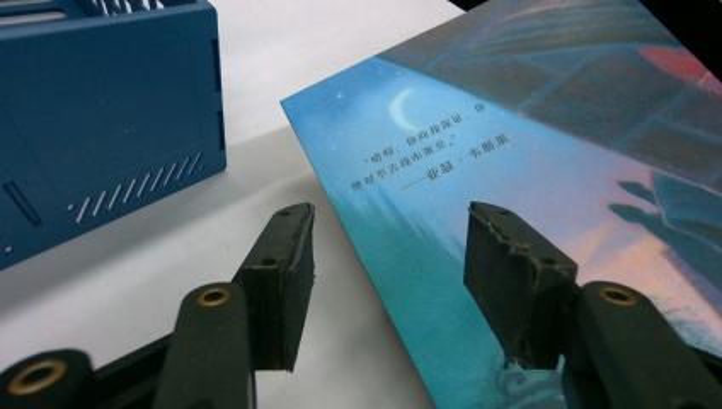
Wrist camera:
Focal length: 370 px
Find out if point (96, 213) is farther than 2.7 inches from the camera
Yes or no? Yes
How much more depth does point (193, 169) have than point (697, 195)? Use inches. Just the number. 1.8
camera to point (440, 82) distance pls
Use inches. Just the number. 7.0
